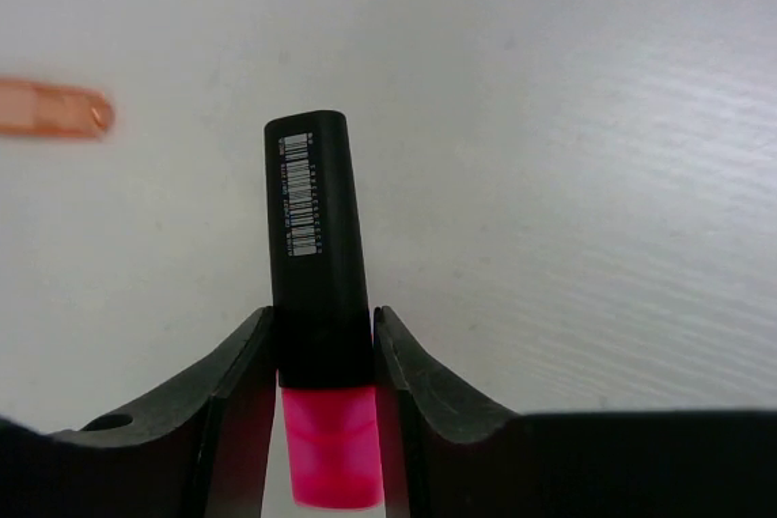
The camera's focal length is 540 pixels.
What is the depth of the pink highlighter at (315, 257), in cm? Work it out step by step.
True size ≈ 10.4 cm
Endpoints: (302, 114), (339, 509)
Size in the image = √((339 - 302)² + (509 - 114)²) = 397 px
Distance = focal length · true size / size in the image = 540 · 10.4 / 397 = 14.1 cm
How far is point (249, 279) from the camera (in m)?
0.225
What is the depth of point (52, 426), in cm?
26.3
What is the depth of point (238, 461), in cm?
8.3
